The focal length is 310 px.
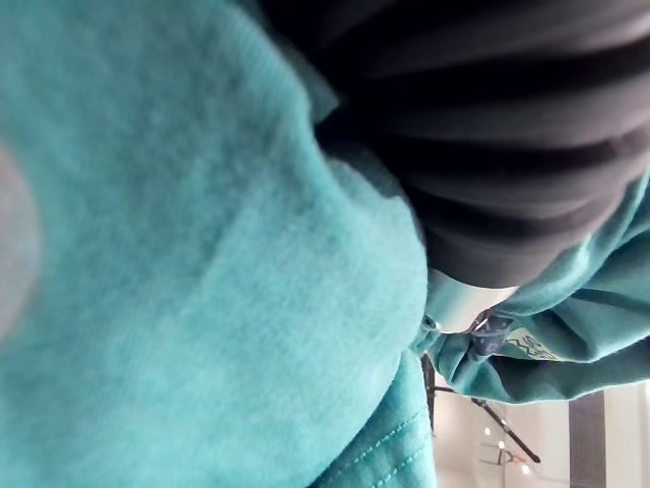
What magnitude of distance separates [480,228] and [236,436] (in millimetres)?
69

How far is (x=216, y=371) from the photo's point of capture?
0.057 metres

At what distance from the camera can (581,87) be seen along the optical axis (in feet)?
0.154

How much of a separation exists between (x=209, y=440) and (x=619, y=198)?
0.348 ft

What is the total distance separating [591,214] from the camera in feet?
0.229

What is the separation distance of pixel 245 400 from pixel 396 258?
4.3cm

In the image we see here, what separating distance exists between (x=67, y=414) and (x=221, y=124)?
0.053 metres

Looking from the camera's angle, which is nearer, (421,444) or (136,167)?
(136,167)

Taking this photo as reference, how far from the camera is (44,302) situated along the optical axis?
4.6cm

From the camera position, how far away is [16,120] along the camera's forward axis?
0.133 feet

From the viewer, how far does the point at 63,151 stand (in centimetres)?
4.5

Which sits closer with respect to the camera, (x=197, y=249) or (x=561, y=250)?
(x=197, y=249)

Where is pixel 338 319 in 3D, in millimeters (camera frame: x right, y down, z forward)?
(2, 14, 66)

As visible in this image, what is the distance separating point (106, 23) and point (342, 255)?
1.96 inches

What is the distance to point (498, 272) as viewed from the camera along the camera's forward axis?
0.258ft

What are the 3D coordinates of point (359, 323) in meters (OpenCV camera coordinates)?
(0.006, 0.016, 0.069)

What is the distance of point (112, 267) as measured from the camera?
49 millimetres

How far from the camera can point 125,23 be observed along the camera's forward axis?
0.042 metres

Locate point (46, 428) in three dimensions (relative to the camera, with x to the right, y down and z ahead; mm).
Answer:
(-44, 27, 47)

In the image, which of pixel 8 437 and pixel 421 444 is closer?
pixel 8 437

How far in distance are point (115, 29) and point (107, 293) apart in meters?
0.038
